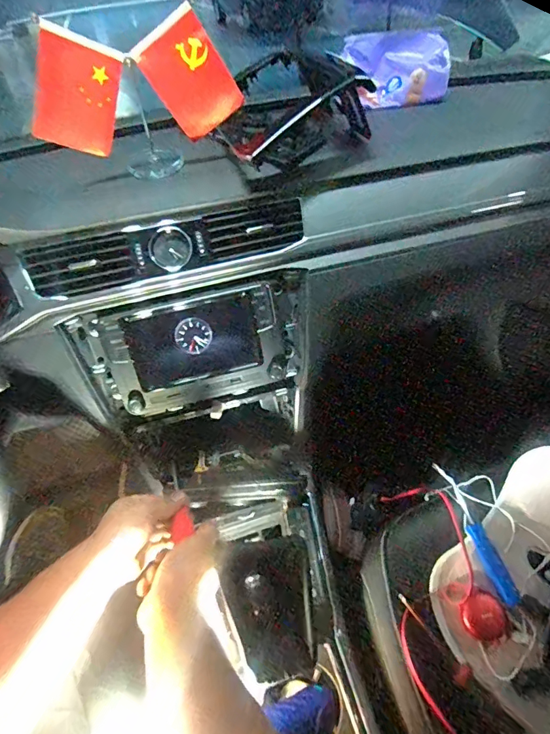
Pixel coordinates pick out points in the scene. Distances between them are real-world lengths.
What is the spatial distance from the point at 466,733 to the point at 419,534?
0.693ft

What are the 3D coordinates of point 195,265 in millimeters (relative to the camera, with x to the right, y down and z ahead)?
(-93, -120, 517)

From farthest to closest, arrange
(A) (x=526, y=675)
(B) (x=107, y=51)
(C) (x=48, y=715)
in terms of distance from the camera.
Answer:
(A) (x=526, y=675) > (B) (x=107, y=51) > (C) (x=48, y=715)

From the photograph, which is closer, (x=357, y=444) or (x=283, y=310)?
(x=283, y=310)

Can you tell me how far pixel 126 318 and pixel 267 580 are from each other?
0.332 m

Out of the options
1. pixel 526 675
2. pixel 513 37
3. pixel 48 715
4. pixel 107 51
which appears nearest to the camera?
pixel 48 715

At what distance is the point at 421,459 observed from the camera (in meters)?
0.794

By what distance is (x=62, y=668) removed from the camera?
39.2 centimetres

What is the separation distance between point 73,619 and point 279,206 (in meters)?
0.484

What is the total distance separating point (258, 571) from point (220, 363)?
0.241m

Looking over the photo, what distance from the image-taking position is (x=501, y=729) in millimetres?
476

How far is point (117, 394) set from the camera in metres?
0.553

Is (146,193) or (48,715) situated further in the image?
(146,193)

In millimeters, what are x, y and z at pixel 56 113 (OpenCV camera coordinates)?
(-232, -270, 468)

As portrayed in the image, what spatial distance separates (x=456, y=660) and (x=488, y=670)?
44 millimetres

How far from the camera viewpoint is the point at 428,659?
517 mm

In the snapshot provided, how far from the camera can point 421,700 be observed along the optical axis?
49.6 cm

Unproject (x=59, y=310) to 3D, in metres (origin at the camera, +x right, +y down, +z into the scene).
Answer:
(-0.250, -0.066, 0.509)

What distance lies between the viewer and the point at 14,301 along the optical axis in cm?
50.1

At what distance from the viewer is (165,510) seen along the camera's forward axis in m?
0.538

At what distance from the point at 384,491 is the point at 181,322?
0.489m

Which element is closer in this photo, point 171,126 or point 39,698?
point 39,698

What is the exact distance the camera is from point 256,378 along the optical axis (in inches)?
21.93
